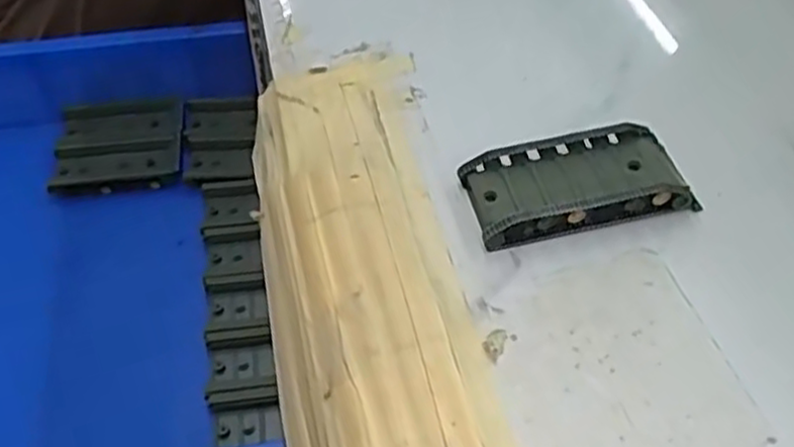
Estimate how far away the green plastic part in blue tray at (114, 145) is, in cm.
58.6
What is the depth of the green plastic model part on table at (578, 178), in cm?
32.6
